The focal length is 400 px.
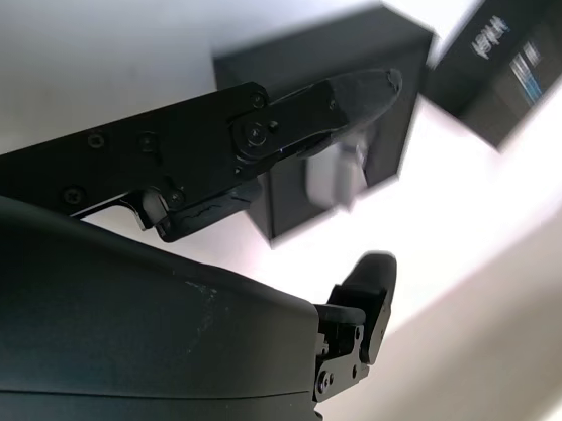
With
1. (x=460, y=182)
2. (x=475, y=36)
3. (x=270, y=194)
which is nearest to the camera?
(x=270, y=194)

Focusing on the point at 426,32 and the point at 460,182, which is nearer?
the point at 426,32

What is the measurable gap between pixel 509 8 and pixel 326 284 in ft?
0.849

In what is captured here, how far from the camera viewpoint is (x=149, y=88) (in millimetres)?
150

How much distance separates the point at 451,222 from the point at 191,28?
1.388 feet

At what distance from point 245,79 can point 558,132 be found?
20.58 inches

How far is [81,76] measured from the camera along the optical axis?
5.30 inches

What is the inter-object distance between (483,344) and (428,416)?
256 millimetres

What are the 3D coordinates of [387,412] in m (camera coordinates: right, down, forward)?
(0.271, 0.515, 1.008)

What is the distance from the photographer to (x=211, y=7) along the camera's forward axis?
144mm

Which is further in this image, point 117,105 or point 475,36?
point 475,36

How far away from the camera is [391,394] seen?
102.4cm

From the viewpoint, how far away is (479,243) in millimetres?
662

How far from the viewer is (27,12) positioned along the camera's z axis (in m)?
0.116

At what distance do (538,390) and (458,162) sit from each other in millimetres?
983

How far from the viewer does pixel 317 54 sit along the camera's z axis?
152 millimetres

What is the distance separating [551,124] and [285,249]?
389mm

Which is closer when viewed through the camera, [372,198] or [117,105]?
[117,105]

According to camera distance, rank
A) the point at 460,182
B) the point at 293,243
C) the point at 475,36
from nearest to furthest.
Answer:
1. the point at 475,36
2. the point at 293,243
3. the point at 460,182

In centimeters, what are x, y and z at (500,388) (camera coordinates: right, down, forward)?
(58.5, 47.3, 104.2)

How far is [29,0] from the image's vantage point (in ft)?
0.374

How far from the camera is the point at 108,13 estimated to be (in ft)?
0.417

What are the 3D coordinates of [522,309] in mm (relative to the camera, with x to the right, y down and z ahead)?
(697, 286, 1128)
